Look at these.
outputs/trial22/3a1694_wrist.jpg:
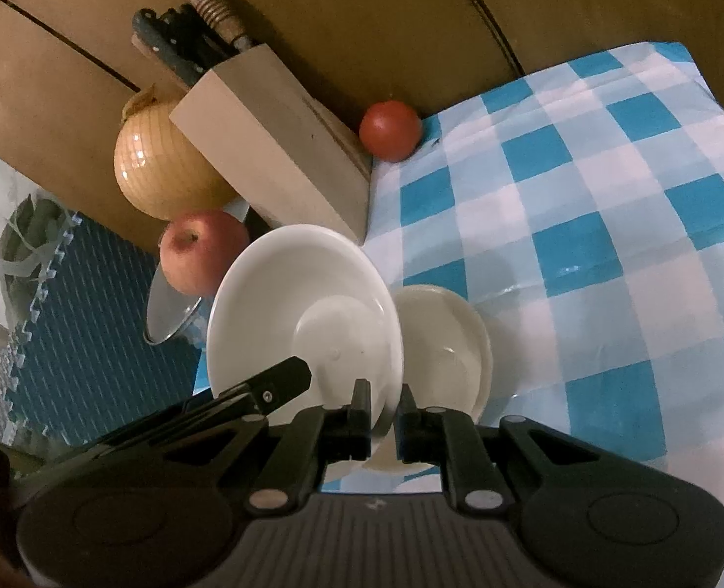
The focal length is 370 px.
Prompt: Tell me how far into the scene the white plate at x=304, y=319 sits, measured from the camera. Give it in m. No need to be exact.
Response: 0.19

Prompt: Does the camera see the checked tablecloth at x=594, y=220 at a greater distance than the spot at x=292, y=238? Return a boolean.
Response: true

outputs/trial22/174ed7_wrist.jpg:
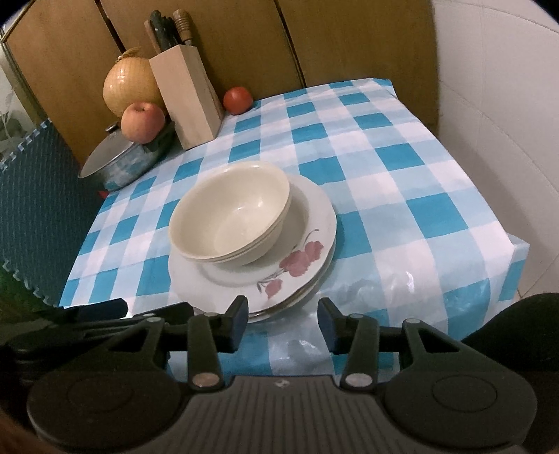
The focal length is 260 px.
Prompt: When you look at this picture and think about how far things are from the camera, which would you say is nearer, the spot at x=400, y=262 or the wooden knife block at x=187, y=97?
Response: spot at x=400, y=262

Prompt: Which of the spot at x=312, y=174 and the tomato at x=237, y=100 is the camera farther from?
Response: tomato at x=237, y=100

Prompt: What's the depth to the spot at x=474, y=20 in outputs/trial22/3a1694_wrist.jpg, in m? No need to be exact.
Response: 0.29

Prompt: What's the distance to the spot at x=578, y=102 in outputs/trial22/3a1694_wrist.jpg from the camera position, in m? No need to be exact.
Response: 0.27

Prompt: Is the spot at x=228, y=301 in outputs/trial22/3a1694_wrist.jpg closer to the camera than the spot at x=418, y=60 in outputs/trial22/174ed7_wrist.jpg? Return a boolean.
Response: true

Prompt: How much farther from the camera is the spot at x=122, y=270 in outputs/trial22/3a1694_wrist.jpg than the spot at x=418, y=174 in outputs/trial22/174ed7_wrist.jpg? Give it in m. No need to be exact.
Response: 0.42

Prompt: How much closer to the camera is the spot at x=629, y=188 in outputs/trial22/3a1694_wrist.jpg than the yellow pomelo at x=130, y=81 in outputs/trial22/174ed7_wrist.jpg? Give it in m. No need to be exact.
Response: 0.17

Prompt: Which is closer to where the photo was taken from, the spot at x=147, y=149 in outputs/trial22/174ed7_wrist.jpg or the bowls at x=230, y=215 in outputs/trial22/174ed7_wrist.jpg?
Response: bowls at x=230, y=215 in outputs/trial22/174ed7_wrist.jpg

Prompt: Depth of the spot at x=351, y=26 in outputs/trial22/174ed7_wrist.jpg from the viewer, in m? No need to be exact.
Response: 0.42

